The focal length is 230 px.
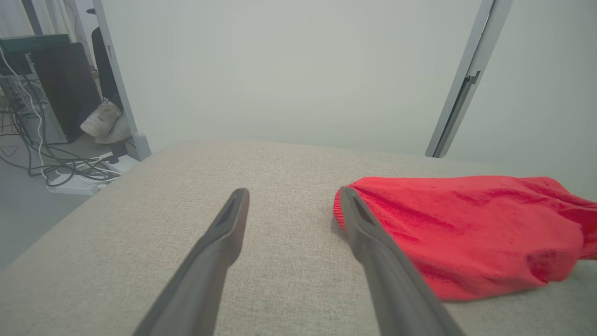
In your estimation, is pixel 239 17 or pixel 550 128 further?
pixel 550 128

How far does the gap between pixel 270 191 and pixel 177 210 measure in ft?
0.37

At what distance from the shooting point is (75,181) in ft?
3.01

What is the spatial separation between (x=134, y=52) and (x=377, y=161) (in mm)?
713

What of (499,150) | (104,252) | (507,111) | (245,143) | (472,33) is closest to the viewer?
(104,252)

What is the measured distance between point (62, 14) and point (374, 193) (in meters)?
2.40

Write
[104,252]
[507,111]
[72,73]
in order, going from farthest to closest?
[72,73], [507,111], [104,252]

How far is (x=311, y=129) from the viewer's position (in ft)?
2.32

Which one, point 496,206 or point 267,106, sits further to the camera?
point 267,106

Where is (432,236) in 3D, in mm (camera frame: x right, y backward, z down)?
(127, -215, 56)

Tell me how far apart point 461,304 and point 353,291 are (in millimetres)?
94

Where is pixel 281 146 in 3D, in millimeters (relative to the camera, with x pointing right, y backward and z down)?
(-34, -446, -62)

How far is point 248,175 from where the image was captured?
33.5 cm

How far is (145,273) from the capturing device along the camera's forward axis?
202 millimetres

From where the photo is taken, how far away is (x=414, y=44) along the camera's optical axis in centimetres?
57.0

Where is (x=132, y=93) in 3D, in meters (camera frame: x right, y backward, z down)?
(-0.510, -0.688, -0.261)

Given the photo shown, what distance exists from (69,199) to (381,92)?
1.20m

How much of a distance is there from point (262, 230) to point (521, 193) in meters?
0.29

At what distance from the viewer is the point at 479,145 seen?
699mm

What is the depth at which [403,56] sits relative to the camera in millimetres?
587

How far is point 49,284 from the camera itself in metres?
0.19

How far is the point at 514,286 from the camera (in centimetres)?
18.8

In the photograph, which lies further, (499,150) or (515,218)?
(499,150)
